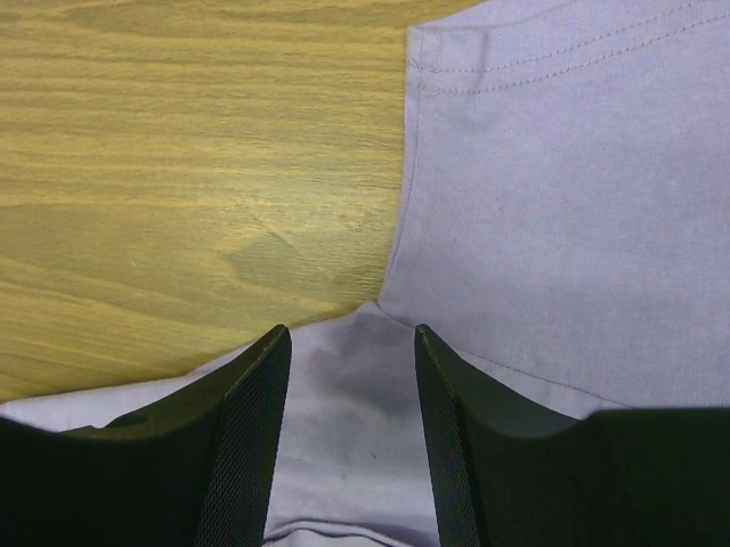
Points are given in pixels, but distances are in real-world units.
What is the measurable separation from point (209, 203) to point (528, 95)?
0.131 metres

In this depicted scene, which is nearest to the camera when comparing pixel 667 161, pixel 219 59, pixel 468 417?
pixel 468 417

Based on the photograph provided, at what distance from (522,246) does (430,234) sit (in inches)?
1.32

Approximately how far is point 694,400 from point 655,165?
0.083 m

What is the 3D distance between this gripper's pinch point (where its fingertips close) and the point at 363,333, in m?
0.030

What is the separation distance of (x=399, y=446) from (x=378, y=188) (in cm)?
10.3

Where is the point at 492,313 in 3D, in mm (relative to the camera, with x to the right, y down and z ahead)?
(46, 14, 167)

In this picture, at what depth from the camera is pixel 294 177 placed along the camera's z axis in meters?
0.177

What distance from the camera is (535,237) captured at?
0.160 metres

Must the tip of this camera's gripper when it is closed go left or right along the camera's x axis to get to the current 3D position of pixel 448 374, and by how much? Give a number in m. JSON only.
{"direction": "right", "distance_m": 0.024}

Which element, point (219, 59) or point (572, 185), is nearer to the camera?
point (572, 185)

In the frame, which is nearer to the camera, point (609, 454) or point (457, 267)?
point (609, 454)

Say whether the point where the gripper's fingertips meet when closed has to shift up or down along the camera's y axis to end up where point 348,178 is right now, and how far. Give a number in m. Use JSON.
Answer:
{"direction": "up", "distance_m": 0.057}

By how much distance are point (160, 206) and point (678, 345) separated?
20.9 cm

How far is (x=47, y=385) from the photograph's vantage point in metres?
0.221

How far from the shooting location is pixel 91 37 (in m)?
0.189

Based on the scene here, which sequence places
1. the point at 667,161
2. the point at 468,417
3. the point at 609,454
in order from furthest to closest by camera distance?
1. the point at 667,161
2. the point at 468,417
3. the point at 609,454

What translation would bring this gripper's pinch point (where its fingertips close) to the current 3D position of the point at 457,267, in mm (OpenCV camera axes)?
(40, -23, 18)

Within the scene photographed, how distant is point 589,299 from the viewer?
0.159m

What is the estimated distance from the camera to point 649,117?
0.147m

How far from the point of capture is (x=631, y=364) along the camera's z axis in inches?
6.22

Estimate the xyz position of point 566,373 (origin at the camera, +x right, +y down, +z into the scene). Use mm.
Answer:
(73, 36, 164)

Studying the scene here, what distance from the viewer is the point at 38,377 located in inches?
8.71

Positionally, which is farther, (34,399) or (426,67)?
(34,399)

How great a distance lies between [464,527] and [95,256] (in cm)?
19.8

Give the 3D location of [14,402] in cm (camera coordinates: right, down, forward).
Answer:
(-18.1, 6.5, 22.6)

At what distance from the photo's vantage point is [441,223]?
167 millimetres
